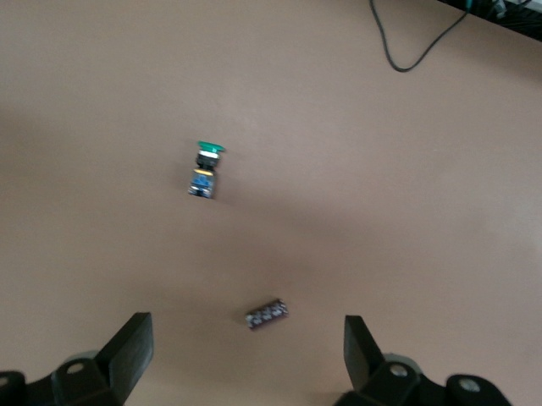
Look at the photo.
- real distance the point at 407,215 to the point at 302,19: 33.4 cm.
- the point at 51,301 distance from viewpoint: 52.8 cm.
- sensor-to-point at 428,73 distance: 48.4 cm.
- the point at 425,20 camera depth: 47.3 cm.
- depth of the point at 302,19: 46.9 cm.
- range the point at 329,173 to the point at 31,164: 45.3 cm.
